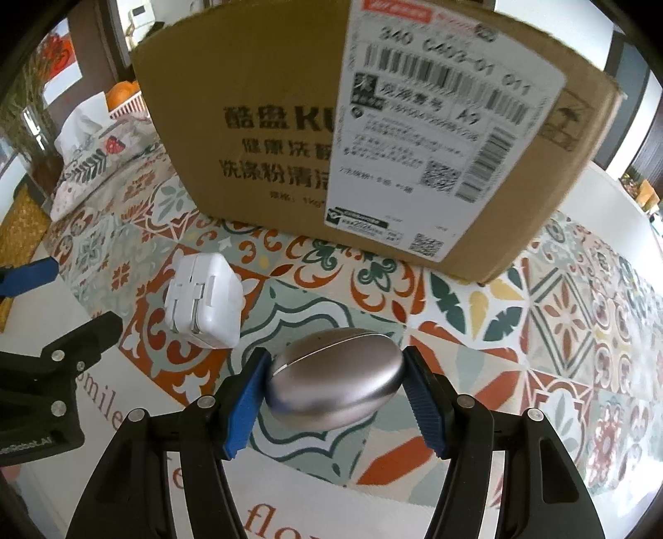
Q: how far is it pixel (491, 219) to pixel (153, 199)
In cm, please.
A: approx. 30 cm
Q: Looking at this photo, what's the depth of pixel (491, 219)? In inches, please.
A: approx. 4 in
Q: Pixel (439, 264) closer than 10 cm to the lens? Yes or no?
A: no
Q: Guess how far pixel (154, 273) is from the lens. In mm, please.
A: approx. 170 mm
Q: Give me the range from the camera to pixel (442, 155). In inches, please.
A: approx. 3 in
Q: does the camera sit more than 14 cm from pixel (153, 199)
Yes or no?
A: yes
